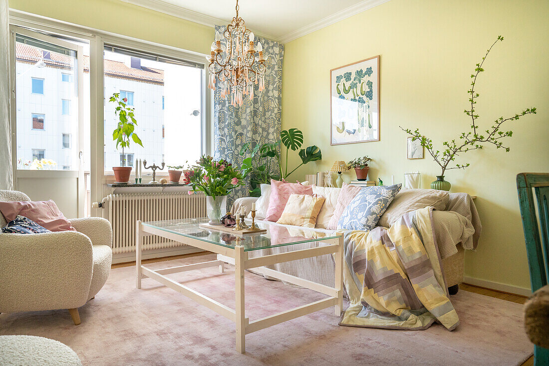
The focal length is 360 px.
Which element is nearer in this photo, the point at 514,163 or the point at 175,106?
the point at 514,163

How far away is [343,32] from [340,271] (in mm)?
2981

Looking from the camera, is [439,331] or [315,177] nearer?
[439,331]

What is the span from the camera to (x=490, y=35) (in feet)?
9.77

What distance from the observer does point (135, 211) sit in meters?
3.91

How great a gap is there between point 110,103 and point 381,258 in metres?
3.25

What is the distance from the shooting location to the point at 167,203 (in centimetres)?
414

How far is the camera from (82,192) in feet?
12.5

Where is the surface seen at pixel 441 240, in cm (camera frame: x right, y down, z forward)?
(114, 39, 246)

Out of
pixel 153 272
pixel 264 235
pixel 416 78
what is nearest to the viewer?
pixel 264 235

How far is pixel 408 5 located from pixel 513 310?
9.30ft

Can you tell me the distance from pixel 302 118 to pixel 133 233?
2.48 m

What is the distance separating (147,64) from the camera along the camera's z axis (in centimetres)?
428

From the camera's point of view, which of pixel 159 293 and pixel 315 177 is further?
pixel 315 177

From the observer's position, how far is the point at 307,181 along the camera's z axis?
4289 millimetres

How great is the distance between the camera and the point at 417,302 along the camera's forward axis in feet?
7.53

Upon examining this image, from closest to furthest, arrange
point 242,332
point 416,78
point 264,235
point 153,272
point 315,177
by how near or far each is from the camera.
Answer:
point 242,332
point 264,235
point 153,272
point 416,78
point 315,177

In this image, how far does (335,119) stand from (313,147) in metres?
0.42

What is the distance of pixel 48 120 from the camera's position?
3.54 meters

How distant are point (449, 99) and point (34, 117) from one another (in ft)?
12.7

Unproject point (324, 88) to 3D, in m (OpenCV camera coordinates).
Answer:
(0.60, -1.15, 4.39)

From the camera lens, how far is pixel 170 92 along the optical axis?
4438 mm

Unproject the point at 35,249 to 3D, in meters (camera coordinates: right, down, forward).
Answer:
(-1.35, 0.37, 2.03)
